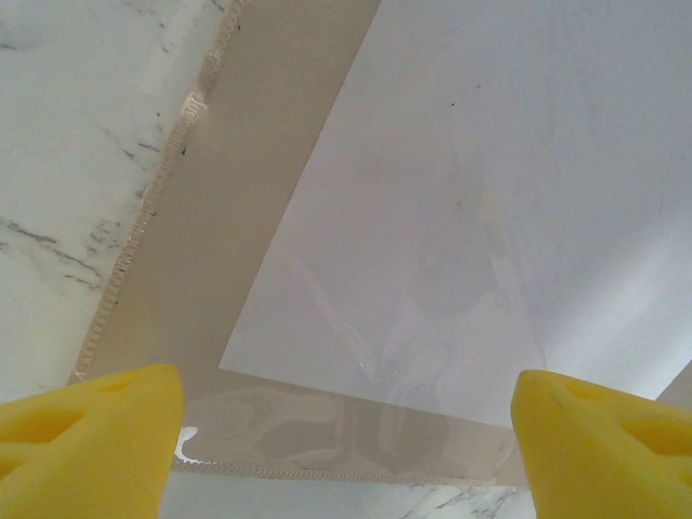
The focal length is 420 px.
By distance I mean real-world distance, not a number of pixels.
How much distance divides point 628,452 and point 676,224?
0.744ft

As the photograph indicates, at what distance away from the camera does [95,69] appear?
0.298ft

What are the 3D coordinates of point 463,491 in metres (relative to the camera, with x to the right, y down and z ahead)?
(0.056, 0.110, 0.198)

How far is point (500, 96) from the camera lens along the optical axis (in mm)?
147

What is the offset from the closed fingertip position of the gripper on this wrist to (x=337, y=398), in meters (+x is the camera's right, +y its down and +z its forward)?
(-0.003, 0.019, 0.050)

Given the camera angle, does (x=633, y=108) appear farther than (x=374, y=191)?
Yes

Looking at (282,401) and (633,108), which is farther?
(633,108)

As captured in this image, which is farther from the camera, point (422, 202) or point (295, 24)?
point (422, 202)

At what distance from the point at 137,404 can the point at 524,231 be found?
15.0 cm

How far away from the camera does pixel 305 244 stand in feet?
0.410

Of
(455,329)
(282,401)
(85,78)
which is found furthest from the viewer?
(455,329)

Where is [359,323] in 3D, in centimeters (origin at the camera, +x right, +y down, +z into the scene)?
(0.5, 2.2, 14.2)

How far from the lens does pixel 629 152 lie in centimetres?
19.3

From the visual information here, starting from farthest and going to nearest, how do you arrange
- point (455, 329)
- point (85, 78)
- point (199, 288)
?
point (455, 329), point (199, 288), point (85, 78)

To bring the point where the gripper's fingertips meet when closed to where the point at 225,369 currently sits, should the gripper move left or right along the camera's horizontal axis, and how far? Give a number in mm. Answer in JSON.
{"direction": "left", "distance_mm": 36}

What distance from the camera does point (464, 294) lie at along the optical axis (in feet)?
0.534

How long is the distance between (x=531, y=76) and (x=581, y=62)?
0.028 meters

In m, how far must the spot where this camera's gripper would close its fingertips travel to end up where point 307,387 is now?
0.047

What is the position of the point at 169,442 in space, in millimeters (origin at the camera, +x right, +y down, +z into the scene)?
(-37, 39, 89)

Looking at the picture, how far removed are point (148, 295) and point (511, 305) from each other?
0.140m

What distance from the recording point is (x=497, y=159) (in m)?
0.154

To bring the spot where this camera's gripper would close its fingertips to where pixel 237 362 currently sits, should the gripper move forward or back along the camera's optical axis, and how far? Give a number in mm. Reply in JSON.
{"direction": "forward", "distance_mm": 29}

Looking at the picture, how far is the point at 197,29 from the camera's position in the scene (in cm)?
9.8

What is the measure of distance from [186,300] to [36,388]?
0.040m

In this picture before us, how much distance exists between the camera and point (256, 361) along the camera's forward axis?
5.00 inches

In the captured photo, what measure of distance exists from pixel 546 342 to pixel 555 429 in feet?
0.438

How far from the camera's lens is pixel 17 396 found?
99 mm
